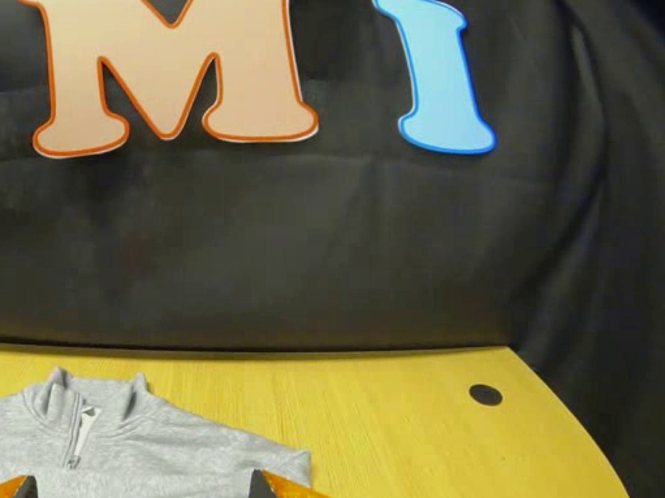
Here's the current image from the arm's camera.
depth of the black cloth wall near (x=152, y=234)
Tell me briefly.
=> About 20.7 inches.
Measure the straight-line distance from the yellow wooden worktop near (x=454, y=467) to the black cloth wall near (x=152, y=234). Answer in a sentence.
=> My estimate is 20.3 inches.
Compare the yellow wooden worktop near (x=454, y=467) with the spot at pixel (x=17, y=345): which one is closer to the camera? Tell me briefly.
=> the yellow wooden worktop near (x=454, y=467)
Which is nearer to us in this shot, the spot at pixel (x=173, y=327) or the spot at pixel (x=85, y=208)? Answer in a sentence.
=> The spot at pixel (x=85, y=208) is nearer.
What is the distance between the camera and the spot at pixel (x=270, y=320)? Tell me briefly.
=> About 23.9 inches from the camera.
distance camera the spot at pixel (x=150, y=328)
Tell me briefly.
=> Around 22.0 inches.
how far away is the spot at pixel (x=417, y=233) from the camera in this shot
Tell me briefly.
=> Depth: 25.0 inches.
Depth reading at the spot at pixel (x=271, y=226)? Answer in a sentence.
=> It's 22.4 inches away.
